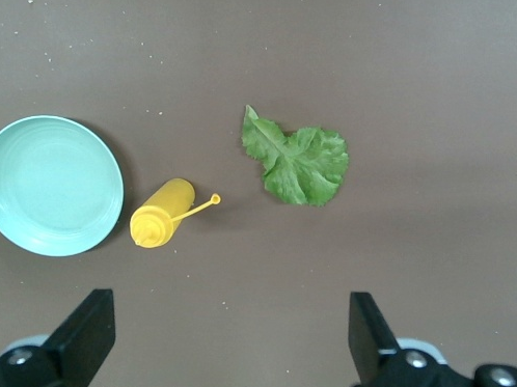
Camera view: the green lettuce leaf @ 304,163 left or right of the gripper? right
How far left or right should I steer the arm to line up with the yellow squeeze bottle @ 157,220 in mm? left: 97 millimetres
How much more forward travel do the fingers need to be level with the green lettuce leaf @ 304,163 in mm? 394 millimetres
